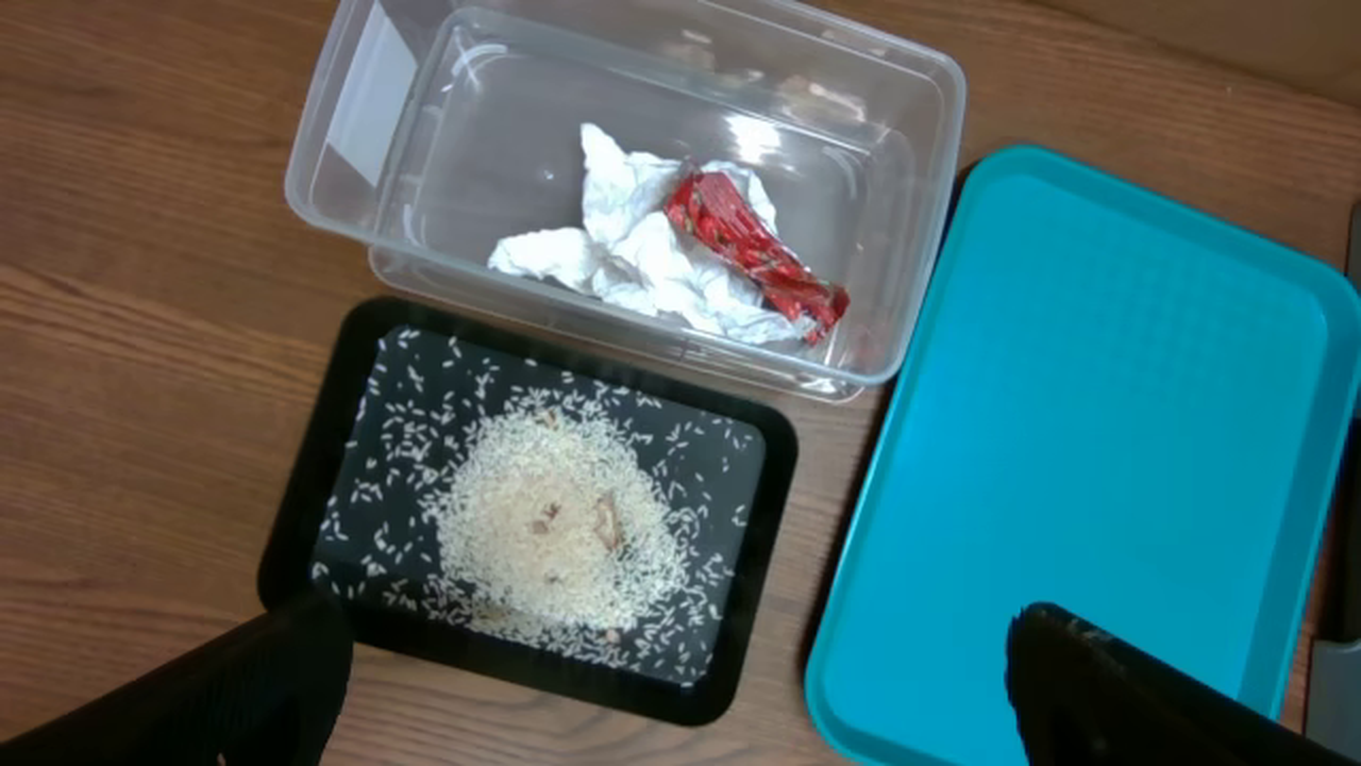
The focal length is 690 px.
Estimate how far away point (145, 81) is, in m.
0.43
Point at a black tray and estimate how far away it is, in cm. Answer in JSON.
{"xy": [730, 469], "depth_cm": 43.6}
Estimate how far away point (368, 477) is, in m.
0.41
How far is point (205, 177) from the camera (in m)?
0.43
